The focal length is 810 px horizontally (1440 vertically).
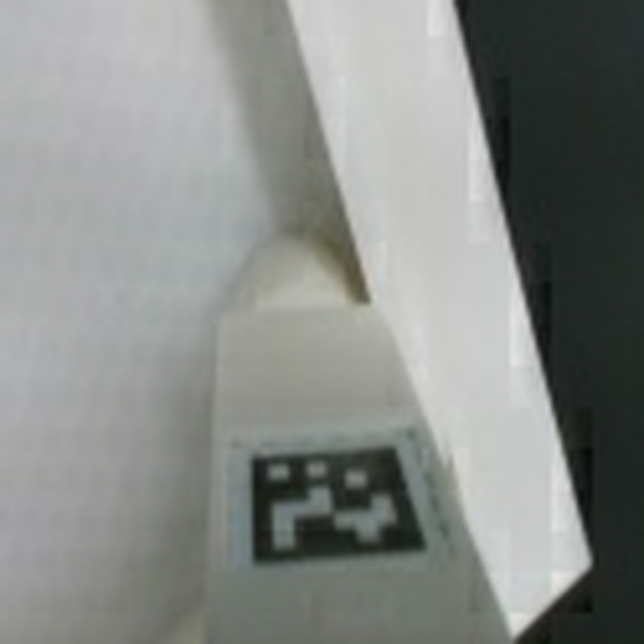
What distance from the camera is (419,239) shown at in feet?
0.522

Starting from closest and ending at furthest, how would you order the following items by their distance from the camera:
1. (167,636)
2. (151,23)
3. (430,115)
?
(430,115)
(151,23)
(167,636)

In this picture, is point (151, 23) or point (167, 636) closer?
point (151, 23)

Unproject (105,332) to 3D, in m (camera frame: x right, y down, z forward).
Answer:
(-0.049, 0.001, 0.185)

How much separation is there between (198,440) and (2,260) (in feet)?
0.160

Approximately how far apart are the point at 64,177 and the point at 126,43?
0.071 feet

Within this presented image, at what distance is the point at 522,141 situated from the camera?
18.7 centimetres

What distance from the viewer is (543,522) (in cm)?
17.0

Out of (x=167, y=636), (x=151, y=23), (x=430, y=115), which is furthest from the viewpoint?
(x=167, y=636)

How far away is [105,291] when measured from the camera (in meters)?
0.183

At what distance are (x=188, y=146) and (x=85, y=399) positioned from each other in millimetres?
41

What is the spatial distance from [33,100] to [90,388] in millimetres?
38

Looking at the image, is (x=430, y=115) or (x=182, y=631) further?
(x=182, y=631)

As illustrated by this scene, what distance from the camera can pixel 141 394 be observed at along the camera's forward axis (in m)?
0.187

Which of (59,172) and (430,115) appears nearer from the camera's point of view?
(430,115)

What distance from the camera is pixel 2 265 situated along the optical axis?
0.181m

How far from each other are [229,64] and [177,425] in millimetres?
48

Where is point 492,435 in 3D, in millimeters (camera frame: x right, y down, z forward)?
(35, 13, 166)

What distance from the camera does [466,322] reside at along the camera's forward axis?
0.162 meters

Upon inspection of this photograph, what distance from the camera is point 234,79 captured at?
17.8 centimetres

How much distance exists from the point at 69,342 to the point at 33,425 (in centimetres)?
1.4

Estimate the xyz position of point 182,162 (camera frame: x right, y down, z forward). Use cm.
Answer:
(-3.1, -2.0, 18.0)

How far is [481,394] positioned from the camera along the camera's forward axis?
0.540 feet
